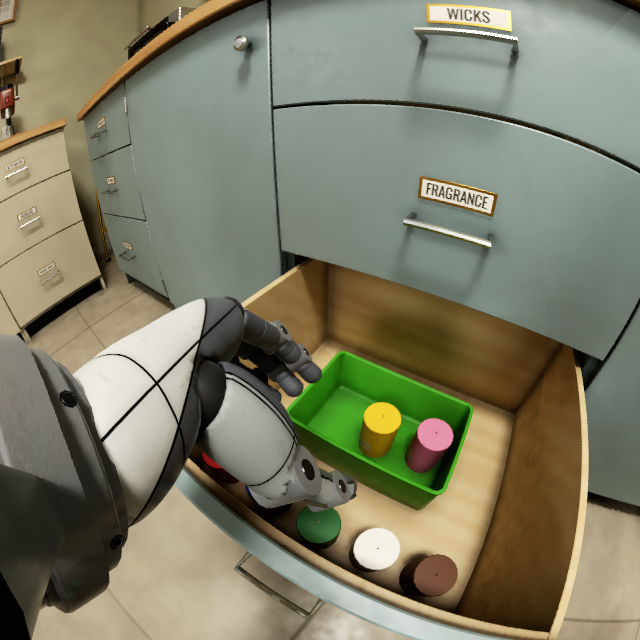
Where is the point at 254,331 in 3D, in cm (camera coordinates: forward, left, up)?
(15.2, 3.5, -0.6)

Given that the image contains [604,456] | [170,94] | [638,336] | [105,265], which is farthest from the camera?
[105,265]

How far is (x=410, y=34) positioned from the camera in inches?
7.72

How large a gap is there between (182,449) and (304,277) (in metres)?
0.480

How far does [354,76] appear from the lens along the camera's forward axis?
26.1 cm

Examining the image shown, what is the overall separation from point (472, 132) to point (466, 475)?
519 millimetres

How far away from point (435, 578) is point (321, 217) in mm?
520

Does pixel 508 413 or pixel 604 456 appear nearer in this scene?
pixel 604 456

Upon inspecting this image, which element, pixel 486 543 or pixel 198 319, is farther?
pixel 486 543

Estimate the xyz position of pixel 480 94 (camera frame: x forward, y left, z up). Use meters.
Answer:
(0.204, -0.169, 0.237)

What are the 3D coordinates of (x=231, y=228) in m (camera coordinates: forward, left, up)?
(0.532, 0.175, 0.181)

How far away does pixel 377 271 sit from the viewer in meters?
0.406

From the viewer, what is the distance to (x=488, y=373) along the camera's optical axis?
1.637 ft

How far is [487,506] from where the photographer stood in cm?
36.0

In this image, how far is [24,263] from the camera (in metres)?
0.735

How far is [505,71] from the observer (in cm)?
17.2

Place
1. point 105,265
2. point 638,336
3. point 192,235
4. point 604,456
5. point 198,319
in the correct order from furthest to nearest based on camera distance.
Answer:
point 105,265 → point 192,235 → point 604,456 → point 638,336 → point 198,319

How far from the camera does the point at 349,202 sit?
1.214 feet

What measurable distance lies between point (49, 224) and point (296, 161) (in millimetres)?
1199

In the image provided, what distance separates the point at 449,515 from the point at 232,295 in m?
0.633

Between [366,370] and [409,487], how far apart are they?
9.08 inches

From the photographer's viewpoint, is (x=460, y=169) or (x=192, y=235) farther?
(x=192, y=235)

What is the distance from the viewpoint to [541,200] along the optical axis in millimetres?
229
